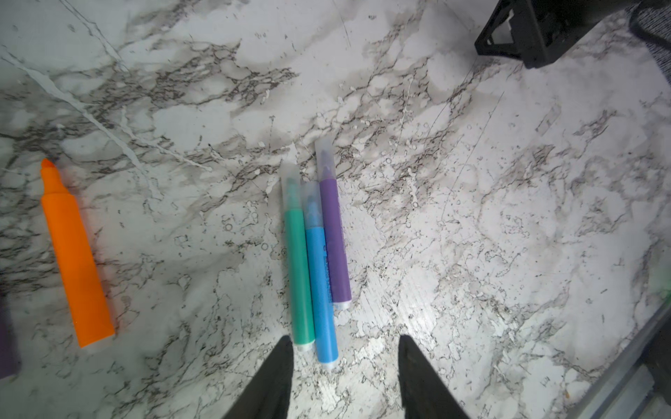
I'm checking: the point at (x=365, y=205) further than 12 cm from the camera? yes
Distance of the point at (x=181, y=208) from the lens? In this image, the depth of the point at (x=181, y=208) is roughly 17.6 cm.
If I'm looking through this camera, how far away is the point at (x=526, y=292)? Judging by eye, the point at (x=526, y=292) is 23.3 cm from the camera.
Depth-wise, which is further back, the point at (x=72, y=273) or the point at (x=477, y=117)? Comparing the point at (x=72, y=273) with the point at (x=477, y=117), the object at greater depth is the point at (x=477, y=117).
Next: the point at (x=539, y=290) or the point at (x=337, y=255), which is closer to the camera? The point at (x=539, y=290) and the point at (x=337, y=255) differ in depth, and the closer of them is the point at (x=337, y=255).
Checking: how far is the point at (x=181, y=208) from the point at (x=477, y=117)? A straight line from the point at (x=181, y=208) to the point at (x=477, y=117) would be 30.1 cm long.
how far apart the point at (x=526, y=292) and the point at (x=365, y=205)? The point at (x=365, y=205) lies at a distance from the point at (x=526, y=292) of about 18.3 cm.
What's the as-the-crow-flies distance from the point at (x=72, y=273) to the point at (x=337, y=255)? The point at (x=72, y=273) and the point at (x=337, y=255) sit about 16.8 cm from each other.
